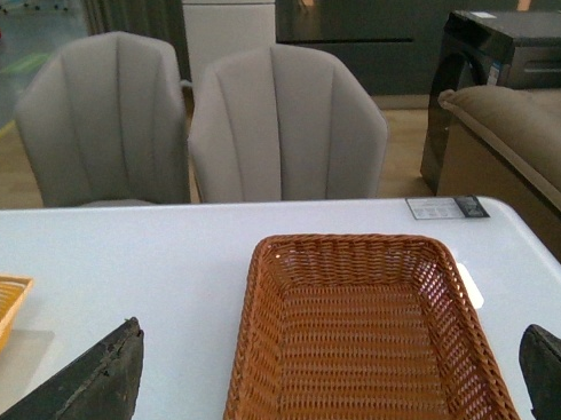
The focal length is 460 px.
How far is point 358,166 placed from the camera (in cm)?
102.5

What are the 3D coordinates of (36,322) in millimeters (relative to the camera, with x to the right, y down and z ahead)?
(-315, 145, 585)

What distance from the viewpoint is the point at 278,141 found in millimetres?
1058

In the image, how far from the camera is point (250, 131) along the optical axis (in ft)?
3.400

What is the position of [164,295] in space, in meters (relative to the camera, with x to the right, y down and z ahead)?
(-0.157, 0.117, 0.617)

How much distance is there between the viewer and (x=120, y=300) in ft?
2.012

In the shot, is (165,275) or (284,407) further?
(165,275)

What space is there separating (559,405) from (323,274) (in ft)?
1.776

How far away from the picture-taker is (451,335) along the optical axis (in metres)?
0.503

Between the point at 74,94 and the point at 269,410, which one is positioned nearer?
the point at 269,410

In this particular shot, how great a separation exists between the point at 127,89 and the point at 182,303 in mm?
713

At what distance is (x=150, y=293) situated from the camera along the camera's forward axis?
2.046ft

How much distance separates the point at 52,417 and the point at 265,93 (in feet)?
3.307

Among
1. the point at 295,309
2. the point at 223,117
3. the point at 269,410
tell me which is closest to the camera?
the point at 269,410

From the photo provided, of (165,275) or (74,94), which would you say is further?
(74,94)

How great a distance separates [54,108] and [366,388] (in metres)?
1.029

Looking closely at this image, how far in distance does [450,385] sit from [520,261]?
0.329 meters

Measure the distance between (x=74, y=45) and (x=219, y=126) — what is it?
17.69 inches

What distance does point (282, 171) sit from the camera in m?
1.073

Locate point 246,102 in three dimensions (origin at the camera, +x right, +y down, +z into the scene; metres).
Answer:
(-0.074, -0.238, 1.027)

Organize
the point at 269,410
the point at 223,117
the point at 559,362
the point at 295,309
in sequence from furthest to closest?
the point at 223,117
the point at 295,309
the point at 269,410
the point at 559,362

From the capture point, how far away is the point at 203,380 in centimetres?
49.6

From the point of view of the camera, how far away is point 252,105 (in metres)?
1.031
